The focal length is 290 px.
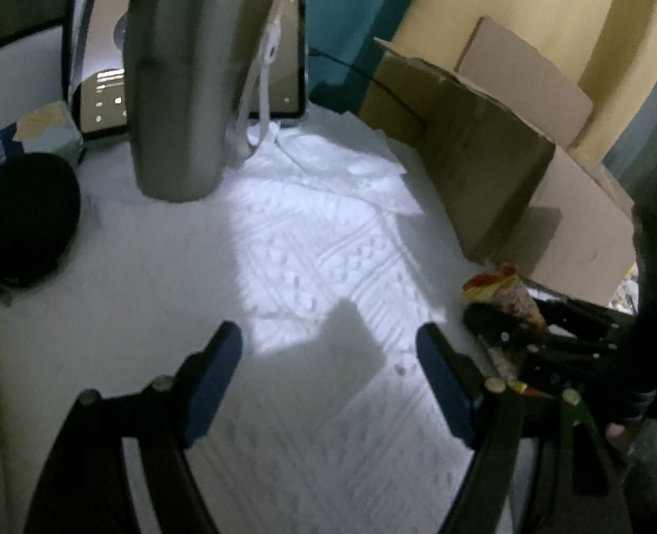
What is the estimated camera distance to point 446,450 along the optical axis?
130mm

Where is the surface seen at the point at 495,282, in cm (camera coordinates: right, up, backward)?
(12.3, -1.2, -18.5)

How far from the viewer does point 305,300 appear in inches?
6.60

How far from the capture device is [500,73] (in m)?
0.277

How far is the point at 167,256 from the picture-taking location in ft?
0.508

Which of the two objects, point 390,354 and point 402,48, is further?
point 402,48

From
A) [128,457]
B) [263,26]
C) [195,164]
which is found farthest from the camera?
[195,164]

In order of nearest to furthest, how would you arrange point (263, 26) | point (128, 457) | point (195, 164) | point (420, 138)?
point (128, 457) < point (263, 26) < point (195, 164) < point (420, 138)

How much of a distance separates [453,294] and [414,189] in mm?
134

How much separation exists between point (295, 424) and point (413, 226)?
188 mm

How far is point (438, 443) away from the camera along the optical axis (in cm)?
13.2

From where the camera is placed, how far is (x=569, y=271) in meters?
0.220

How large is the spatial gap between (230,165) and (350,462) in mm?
227

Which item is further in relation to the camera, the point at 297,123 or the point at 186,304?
the point at 297,123

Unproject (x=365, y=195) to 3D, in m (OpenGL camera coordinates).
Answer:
(0.033, 0.063, -0.249)

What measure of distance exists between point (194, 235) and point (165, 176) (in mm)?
44

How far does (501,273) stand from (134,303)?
9.60 inches

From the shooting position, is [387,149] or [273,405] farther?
[387,149]

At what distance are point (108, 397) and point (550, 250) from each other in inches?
13.12

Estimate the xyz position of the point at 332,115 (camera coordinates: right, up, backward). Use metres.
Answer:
(0.006, 0.194, -0.332)

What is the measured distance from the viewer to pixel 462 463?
126mm

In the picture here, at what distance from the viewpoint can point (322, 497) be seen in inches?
4.00

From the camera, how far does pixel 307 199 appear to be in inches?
8.76
